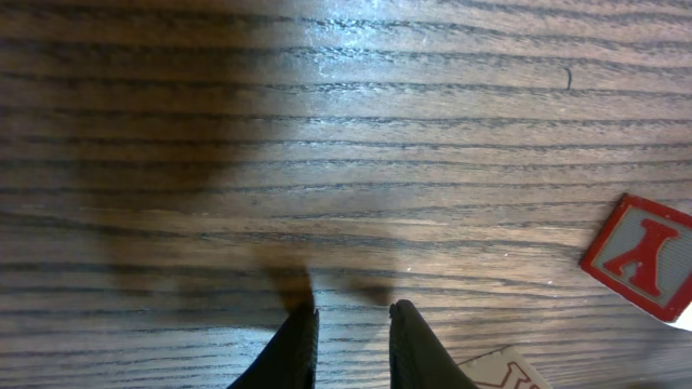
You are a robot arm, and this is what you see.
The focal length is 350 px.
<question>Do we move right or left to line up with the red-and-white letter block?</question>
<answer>right</answer>
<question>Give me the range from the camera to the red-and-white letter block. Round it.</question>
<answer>roughly 0.10 metres</answer>
